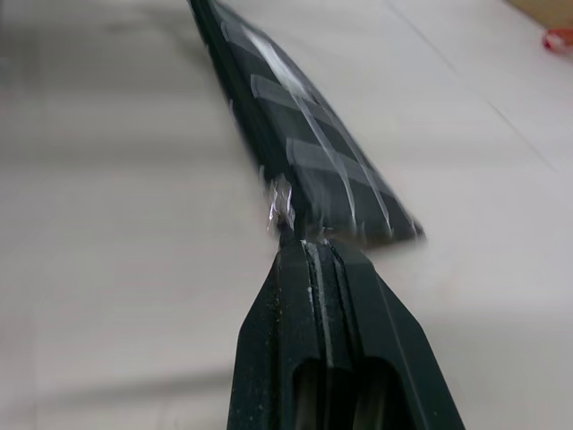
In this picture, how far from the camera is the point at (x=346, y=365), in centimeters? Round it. 6 cm
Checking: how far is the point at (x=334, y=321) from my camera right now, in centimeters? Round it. 6 cm
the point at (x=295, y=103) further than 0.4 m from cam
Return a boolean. false
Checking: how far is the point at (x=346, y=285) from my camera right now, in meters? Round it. 0.07 m
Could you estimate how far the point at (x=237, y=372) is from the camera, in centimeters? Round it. 6 cm
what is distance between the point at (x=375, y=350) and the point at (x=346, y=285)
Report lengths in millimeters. 15 mm
